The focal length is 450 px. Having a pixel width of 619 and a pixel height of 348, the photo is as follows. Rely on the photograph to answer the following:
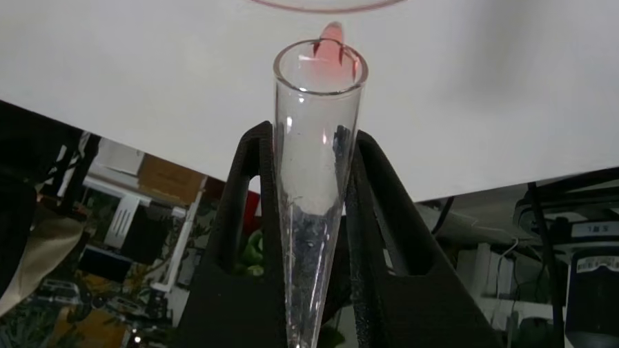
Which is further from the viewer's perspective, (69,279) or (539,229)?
(69,279)

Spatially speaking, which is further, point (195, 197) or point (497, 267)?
point (497, 267)

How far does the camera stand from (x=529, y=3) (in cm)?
15.7

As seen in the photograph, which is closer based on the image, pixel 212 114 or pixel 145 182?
pixel 212 114

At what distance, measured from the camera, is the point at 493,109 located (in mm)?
227

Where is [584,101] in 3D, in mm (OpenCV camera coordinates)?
(120, -32, 203)

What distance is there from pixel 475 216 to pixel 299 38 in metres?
2.737

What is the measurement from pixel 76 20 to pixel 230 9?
0.109m

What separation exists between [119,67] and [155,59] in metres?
0.042

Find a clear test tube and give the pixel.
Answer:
(317, 138)

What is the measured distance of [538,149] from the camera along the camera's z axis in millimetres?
256

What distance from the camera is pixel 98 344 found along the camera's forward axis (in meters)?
3.602

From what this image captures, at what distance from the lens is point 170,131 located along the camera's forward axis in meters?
0.397

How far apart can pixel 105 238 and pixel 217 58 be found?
2613 millimetres

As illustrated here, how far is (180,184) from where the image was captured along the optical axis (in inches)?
91.56

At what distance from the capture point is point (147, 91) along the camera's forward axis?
32.1 centimetres

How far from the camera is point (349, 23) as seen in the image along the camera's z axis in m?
0.191

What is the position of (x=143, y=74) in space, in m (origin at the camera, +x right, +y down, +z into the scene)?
(-0.113, -0.068, 0.293)
